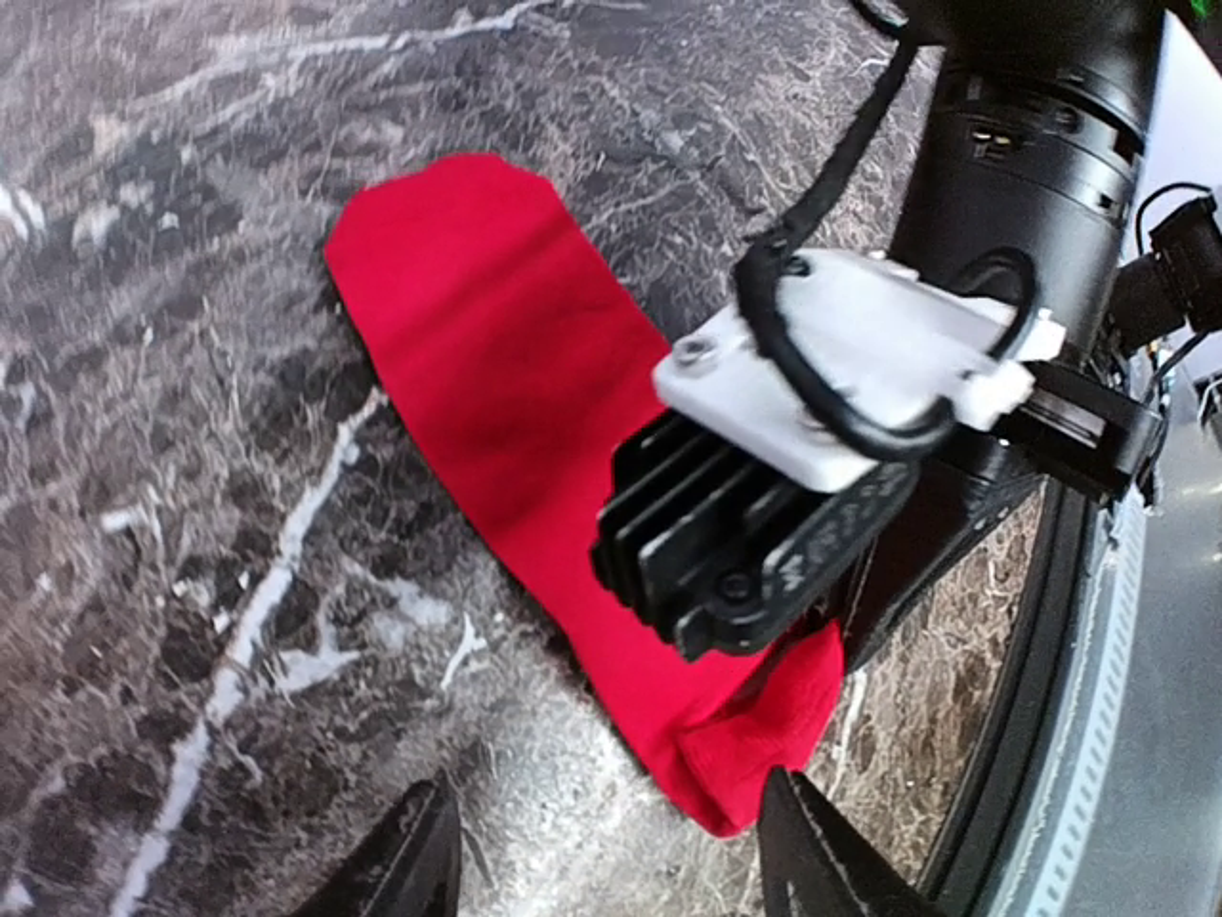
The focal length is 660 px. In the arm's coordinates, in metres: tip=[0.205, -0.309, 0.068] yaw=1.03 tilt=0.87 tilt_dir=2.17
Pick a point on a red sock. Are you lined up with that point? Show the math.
Red sock: at (510, 348)
Going straight down, the gripper lands at: (495, 764)
Error right in the image ≈ 0.000 m
Error up in the image ≈ 0.105 m
Image right, in the arm's axes = (cos(yaw), sin(yaw)) = (cos(1.03), sin(1.03)) = (0.515, 0.857)
Image up, in the arm's axes = (-sin(yaw), cos(yaw)) = (-0.857, 0.515)
Move = error right × image right + error up × image up = 0.000 × (0.515, 0.857) + 0.105 × (-0.857, 0.515) = (-0.090, 0.054) m
Goal = tip + move = (0.205, -0.309) + (-0.090, 0.054) = (0.115, -0.255) m
Length of the move = √((-0.090)² + 0.054²) = 0.105 m
Lined up (within 0.02 m)? 0.105 ≥ 0.02, so no
